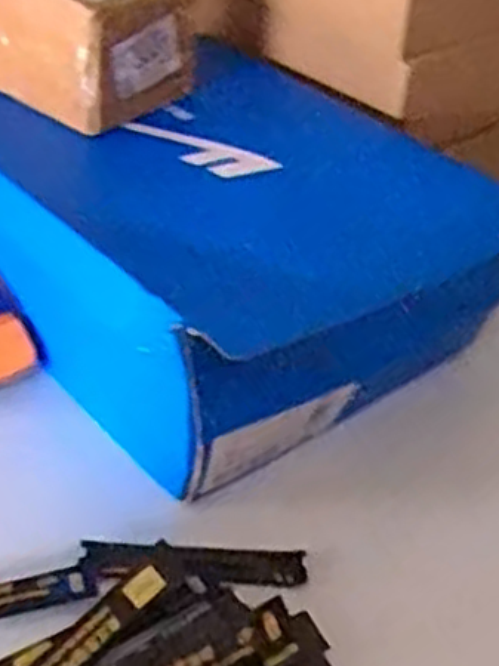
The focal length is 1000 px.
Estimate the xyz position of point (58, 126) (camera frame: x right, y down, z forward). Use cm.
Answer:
(-12.7, -13.7, 65.3)

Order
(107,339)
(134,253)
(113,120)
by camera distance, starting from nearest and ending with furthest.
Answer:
(107,339)
(134,253)
(113,120)

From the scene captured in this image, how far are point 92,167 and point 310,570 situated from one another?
0.291 metres

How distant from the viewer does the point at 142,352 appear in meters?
0.513

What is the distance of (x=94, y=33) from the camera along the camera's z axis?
61.6cm

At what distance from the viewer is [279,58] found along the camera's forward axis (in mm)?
750

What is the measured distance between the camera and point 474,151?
0.775 meters

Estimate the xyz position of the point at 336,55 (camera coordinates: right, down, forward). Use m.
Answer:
(0.063, -0.201, 0.712)

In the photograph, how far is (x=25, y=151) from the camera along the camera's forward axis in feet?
2.132

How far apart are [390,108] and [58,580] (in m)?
0.397

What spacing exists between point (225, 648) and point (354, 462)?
6.72 inches

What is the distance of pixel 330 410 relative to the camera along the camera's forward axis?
23.19 inches

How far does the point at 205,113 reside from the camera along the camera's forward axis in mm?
683

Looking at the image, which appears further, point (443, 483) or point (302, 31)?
point (302, 31)

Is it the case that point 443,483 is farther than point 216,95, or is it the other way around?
point 216,95

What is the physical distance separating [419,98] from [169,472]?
33.3 centimetres

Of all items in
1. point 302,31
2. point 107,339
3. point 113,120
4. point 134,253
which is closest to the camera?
point 107,339

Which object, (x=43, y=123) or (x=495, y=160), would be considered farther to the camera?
(x=495, y=160)

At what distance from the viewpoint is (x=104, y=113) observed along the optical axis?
0.659 meters

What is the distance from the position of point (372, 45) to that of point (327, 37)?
0.043 metres

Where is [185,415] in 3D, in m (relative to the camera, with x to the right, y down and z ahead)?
(-0.033, 0.042, 0.524)

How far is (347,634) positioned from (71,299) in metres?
0.239

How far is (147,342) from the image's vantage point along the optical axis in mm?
508
